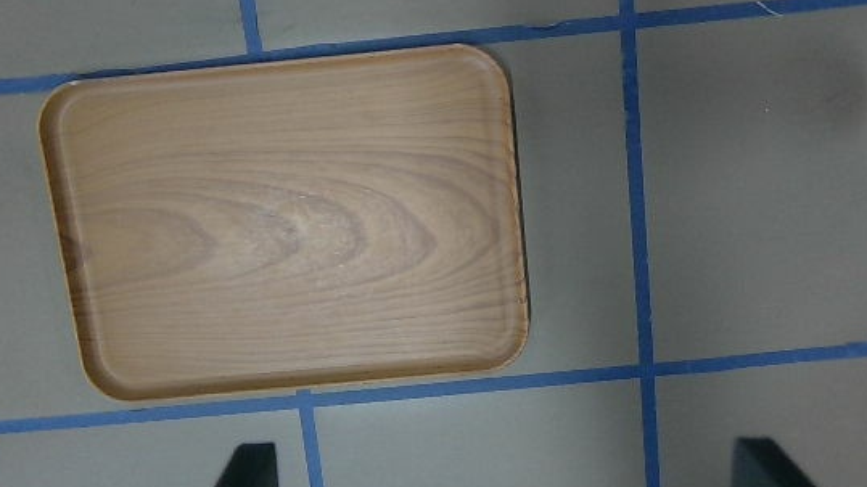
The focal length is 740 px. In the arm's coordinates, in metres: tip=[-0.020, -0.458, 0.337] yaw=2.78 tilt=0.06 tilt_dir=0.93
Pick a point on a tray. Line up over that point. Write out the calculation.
Tray: pixel (296, 222)
Spot straight below the gripper: (469, 192)
Gap right in the picture: about -0.117 m
Gap up in the picture: about -0.021 m
Picture right, in the arm's axes = (cos(yaw), sin(yaw)) = (cos(2.78), sin(2.78)) = (-0.935, 0.354)
Picture up, in the arm's axes = (-sin(yaw), cos(yaw)) = (-0.354, -0.935)
Move = gap right * picture right + gap up * picture up = -0.117 * (-0.935, 0.354) + (-0.021) * (-0.354, -0.935) = (0.117, -0.022) m
Goal = tip + move = (-0.020, -0.458) + (0.117, -0.022) = (0.097, -0.480) m
Length of the move = sqrt(0.117^2 + (-0.022)^2) = 0.119 m
Lined up before moving (within 0.02 m)? 0.119 >= 0.02, so no
